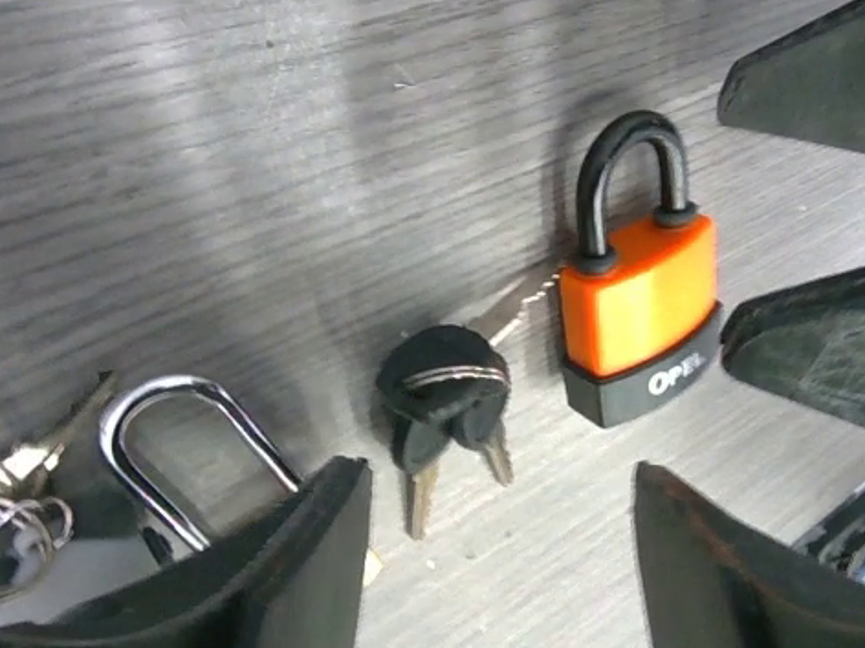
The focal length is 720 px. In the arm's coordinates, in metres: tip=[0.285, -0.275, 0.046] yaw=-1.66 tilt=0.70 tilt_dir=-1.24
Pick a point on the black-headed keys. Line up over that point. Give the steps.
Black-headed keys: pixel (448, 390)
Spot straight below the gripper: (457, 433)
Gap right in the picture ≈ -0.007 m
Gap up in the picture ≈ 0.018 m
Picture right, in the arm's axes = (cos(yaw), sin(yaw)) = (cos(-1.66), sin(-1.66)) = (-0.089, -0.996)
Picture up, in the arm's axes = (-sin(yaw), cos(yaw)) = (0.996, -0.089)
Move = gap right × picture right + gap up × picture up = -0.007 × (-0.089, -0.996) + 0.018 × (0.996, -0.089) = (0.019, 0.005) m
Target = tip + move = (0.285, -0.275) + (0.019, 0.005) = (0.304, -0.270) m
Distance to move = √(0.019² + 0.005²) = 0.01965 m
Lined up to begin with (within 0.02 m)? 0.01965 < 0.02, so yes
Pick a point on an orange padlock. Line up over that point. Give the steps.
Orange padlock: pixel (638, 321)
Spot straight below the gripper: (457, 433)
Gap right in the picture ≈ 0.046 m
Gap up in the picture ≈ 0.017 m
Picture right, in the arm's axes = (cos(yaw), sin(yaw)) = (cos(-1.66), sin(-1.66)) = (-0.089, -0.996)
Picture up, in the arm's axes = (-sin(yaw), cos(yaw)) = (0.996, -0.089)
Move = gap right × picture right + gap up × picture up = 0.046 × (-0.089, -0.996) + 0.017 × (0.996, -0.089) = (0.013, -0.047) m
Target = tip + move = (0.285, -0.275) + (0.013, -0.047) = (0.298, -0.322) m
Distance to move = √(0.013² + (-0.047)²) = 0.049 m
Lined up to begin with (within 0.02 m)? 0.049 ≥ 0.02, so no
